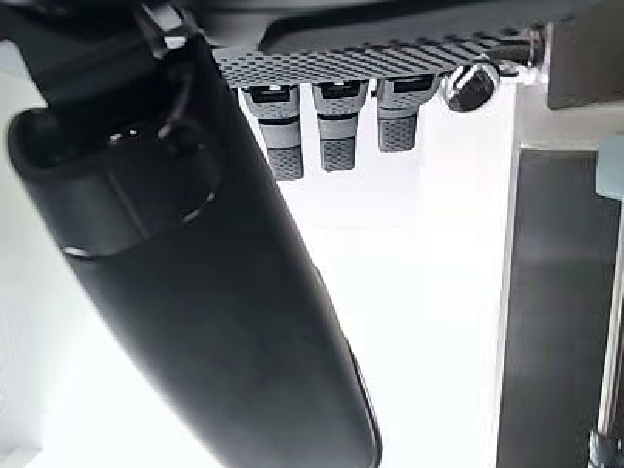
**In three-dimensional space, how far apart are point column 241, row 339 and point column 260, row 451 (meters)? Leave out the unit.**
0.025

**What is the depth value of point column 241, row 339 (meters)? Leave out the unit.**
0.070

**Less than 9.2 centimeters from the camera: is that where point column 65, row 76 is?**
Yes.

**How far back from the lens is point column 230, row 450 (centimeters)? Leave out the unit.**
8.3

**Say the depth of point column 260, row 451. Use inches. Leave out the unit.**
3.3

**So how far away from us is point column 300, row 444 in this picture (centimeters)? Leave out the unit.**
8.4

